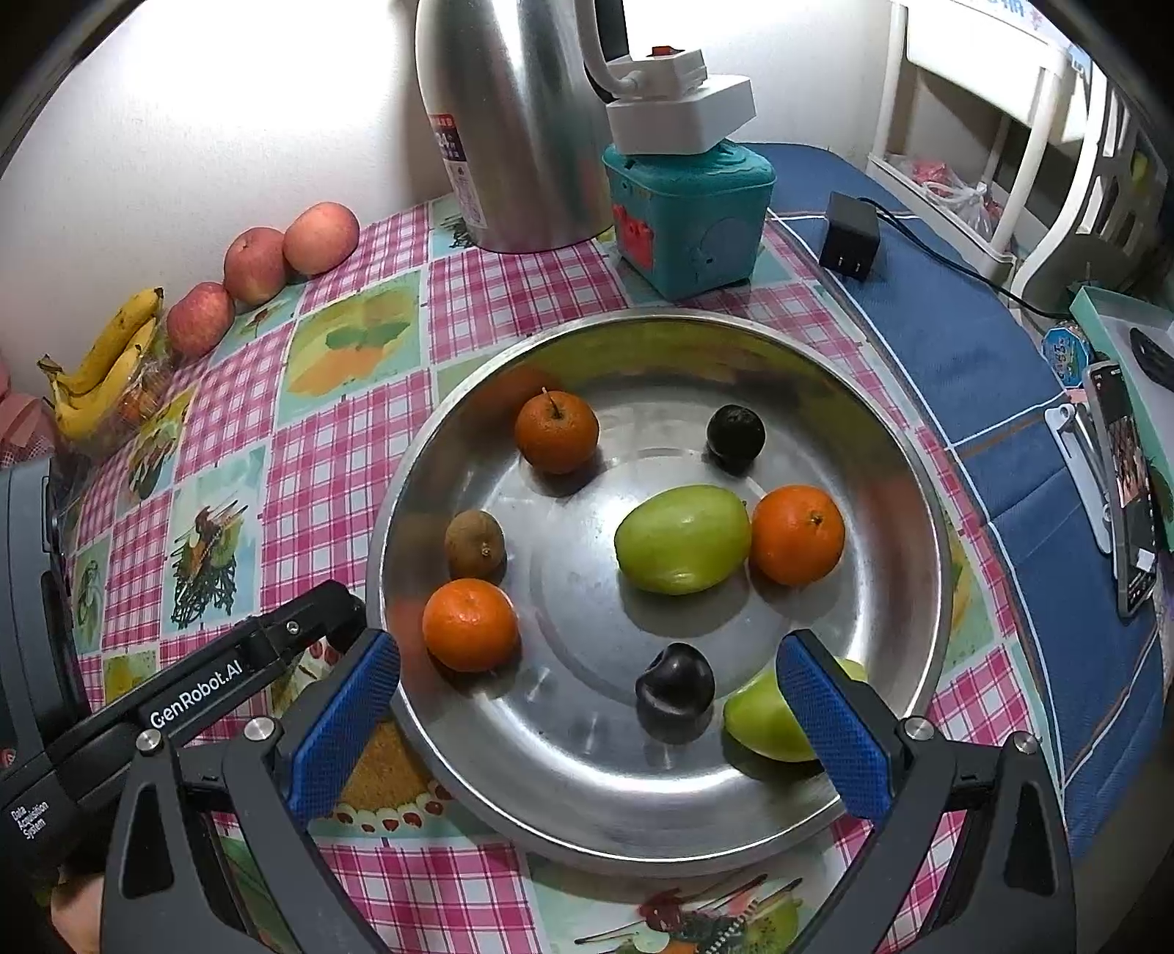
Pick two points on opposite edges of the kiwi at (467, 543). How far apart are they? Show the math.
Actual span: about 2.6 cm
Edge pixels: (444, 541), (505, 548)
Span in pixels = sqrt((505 - 444)^2 + (548 - 541)^2) = 61 px
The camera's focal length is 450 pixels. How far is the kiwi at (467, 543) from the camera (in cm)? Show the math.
Distance from the camera = focal length * actual span / span in pixels = 450 * 2.6 / 61 = 19.2 cm
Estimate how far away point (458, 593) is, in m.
0.162
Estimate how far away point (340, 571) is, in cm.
20.4
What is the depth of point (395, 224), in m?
0.346
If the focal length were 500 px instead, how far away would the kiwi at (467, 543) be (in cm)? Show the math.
Distance from the camera = focal length * actual span / span in pixels = 500 * 2.6 / 61 = 21.3 cm
